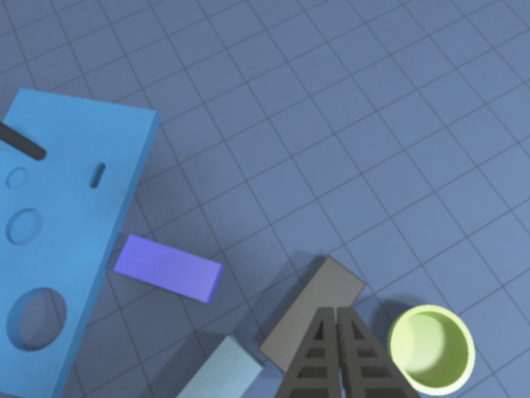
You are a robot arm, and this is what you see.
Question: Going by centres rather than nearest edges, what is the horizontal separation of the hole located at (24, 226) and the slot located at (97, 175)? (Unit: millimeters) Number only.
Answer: 59

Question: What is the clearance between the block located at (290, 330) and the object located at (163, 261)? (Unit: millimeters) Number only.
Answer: 45

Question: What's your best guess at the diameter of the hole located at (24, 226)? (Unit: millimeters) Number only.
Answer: 26

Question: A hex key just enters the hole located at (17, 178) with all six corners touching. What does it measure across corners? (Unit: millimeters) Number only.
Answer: 17

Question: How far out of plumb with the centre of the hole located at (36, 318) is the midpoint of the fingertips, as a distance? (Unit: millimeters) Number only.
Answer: 189

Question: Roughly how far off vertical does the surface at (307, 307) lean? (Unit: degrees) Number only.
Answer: 90

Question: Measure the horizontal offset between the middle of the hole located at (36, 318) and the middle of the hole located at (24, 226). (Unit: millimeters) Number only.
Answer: 65

